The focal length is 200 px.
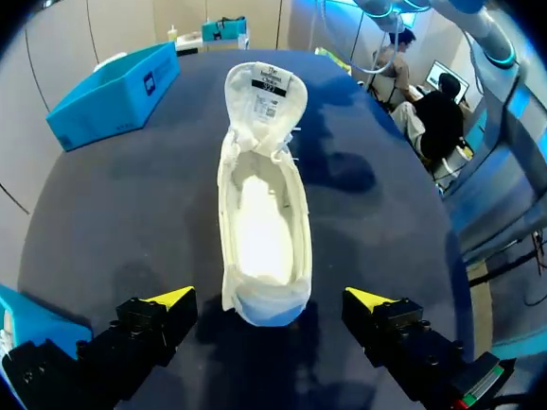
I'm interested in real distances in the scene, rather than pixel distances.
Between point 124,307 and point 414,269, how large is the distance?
33.8 centimetres

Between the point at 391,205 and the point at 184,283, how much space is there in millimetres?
333

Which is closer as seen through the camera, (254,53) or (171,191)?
(171,191)

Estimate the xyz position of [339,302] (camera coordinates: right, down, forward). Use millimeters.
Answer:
(80, 117, 212)

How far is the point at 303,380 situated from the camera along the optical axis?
0.159 meters

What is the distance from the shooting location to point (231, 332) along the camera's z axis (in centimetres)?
18.5

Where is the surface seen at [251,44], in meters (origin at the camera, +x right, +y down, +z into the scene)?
(-0.238, -1.795, 1.692)

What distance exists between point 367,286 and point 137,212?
0.341 meters

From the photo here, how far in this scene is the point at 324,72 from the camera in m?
0.607

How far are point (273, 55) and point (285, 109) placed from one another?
0.755 meters

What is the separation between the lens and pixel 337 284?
22.4cm

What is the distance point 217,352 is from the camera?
0.556ft

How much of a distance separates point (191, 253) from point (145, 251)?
69mm

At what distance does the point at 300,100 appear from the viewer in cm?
15.8

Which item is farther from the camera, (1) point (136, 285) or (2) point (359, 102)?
(2) point (359, 102)

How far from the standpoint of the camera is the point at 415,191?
1.064 ft

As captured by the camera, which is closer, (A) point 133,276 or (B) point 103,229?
(A) point 133,276

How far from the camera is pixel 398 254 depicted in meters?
0.251

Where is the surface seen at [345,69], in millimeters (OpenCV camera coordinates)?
(620, -1174, 1350)

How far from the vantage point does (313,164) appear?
1.070 ft

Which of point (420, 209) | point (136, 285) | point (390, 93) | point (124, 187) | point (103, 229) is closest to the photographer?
point (136, 285)

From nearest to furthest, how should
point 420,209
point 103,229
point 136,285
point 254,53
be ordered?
point 136,285, point 103,229, point 420,209, point 254,53

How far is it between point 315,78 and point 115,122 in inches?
23.09
